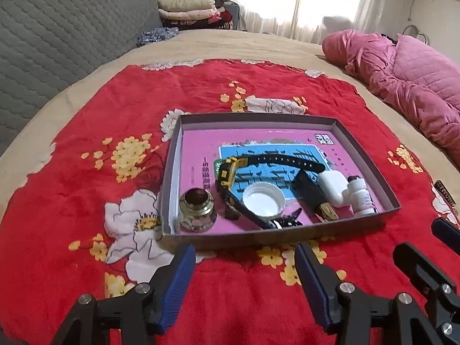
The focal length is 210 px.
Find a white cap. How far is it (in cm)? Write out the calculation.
Position in the image: (263, 198)
Endpoints: (248, 187), (282, 212)
Apparent size = sqrt((282 - 248)^2 + (212 - 187)^2) = 42 px
Actual size: about 4.9 cm
Depth = focal length * actual size / apparent size = 210 * 4.9 / 42 = 24.5 cm
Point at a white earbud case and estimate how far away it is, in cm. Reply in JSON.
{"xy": [333, 188], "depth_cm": 25.6}
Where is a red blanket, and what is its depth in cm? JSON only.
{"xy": [248, 295], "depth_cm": 18.4}
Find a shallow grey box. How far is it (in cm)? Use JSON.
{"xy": [355, 154], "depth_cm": 32.4}
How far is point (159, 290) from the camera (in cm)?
7.4
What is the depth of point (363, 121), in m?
0.46
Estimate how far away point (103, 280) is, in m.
0.16
